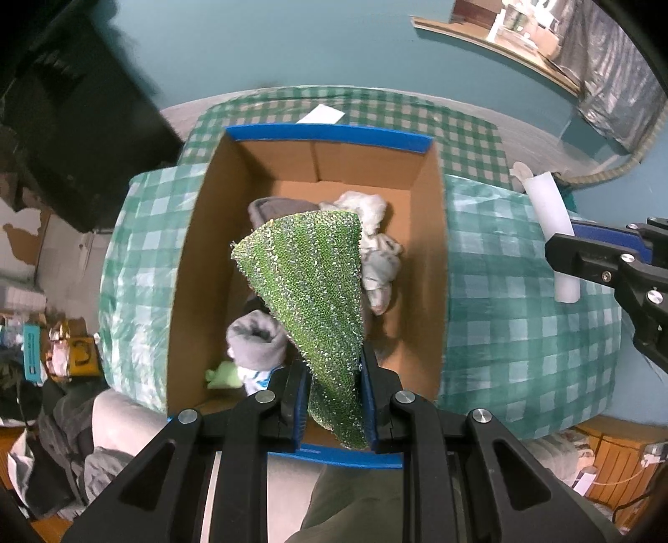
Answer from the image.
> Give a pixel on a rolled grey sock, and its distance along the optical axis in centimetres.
(x=259, y=338), 22.6 cm
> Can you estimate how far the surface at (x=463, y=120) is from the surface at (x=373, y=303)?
approx. 86.4 cm
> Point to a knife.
not found
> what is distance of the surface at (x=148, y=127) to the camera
approx. 70.4 cm
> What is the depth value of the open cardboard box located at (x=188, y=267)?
approx. 20.9 cm
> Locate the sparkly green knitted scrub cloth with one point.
(x=313, y=287)
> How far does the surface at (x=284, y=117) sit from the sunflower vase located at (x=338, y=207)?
not found
